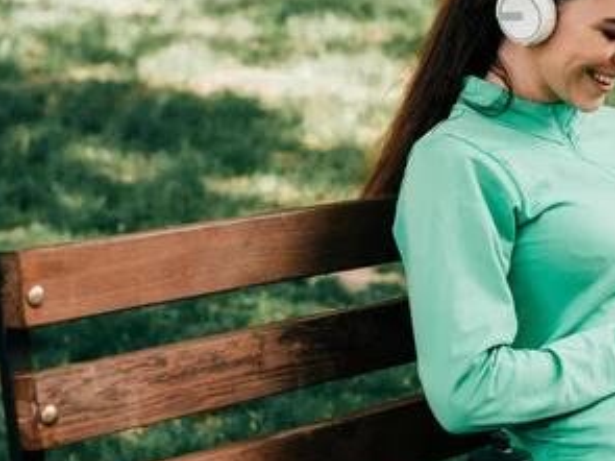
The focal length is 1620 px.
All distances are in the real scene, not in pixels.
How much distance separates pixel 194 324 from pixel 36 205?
1843mm

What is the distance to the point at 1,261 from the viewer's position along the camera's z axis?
8.05 feet

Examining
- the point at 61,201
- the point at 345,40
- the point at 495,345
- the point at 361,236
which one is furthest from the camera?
the point at 345,40

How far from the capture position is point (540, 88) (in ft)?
9.26

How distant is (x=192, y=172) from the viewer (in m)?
8.44

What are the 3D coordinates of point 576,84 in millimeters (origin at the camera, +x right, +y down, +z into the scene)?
(461, -250, 2765)

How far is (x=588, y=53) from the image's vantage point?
8.94 ft

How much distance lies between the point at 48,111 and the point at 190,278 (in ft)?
22.5

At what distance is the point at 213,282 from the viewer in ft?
9.01

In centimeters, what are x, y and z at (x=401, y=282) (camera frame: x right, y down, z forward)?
(40, 22, 689)

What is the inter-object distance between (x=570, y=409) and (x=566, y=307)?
198 millimetres

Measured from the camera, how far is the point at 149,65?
36.0ft

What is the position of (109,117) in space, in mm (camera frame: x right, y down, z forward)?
(-1137, -646, 9307)

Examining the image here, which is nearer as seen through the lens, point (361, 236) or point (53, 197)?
point (361, 236)

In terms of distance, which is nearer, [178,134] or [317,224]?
[317,224]

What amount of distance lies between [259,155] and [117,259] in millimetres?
6223

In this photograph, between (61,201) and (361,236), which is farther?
(61,201)

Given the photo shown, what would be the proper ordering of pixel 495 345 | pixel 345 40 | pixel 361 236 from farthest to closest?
pixel 345 40, pixel 361 236, pixel 495 345

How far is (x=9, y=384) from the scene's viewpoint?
2492mm

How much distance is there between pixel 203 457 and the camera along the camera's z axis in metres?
2.73

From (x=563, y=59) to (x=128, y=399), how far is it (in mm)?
928

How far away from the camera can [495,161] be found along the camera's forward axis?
106 inches

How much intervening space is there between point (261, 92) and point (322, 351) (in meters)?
7.57
